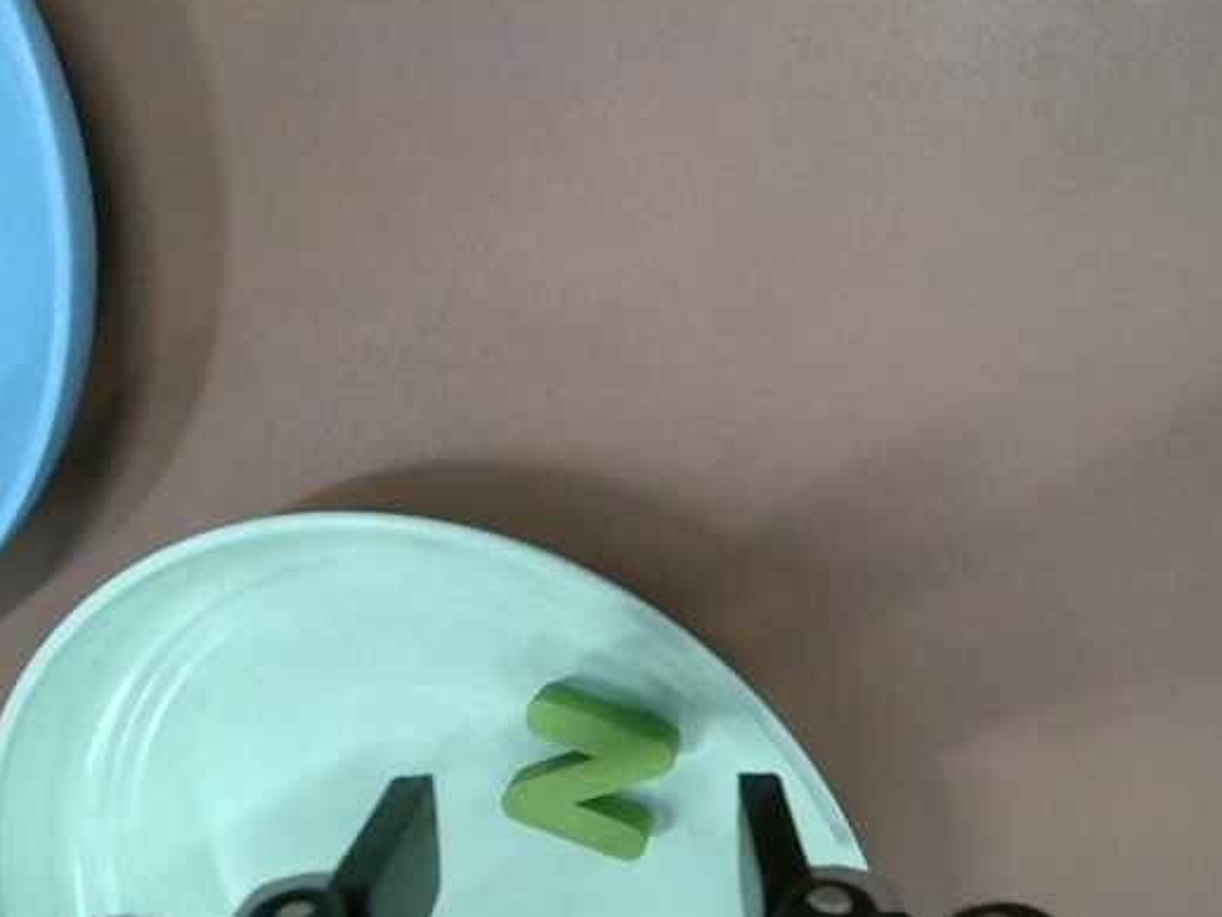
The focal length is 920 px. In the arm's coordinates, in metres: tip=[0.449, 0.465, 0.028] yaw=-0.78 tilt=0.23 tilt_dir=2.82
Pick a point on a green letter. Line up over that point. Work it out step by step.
Green letter: at (589, 769)
Where the gripper would land: (616, 746)
Error right in the picture ≈ -0.006 m
Error up in the picture ≈ -0.006 m
Picture right, in the arm's axes = (cos(yaw), sin(yaw)) = (cos(-0.78), sin(-0.78)) = (0.711, -0.703)
Picture up, in the arm's axes = (-sin(yaw), cos(yaw)) = (0.703, 0.711)
Move = error right × picture right + error up × picture up = -0.006 × (0.711, -0.703) + (-0.006) × (0.703, 0.711) = (-0.008, 0.000) m
New position = tip + move = (0.449, 0.465) + (-0.008, 0.000) = (0.441, 0.465) m
Distance to move = √((-0.008)² + 0.000²) = 0.008 m
Lined up already (within 0.02 m)? 0.008 < 0.02, so yes
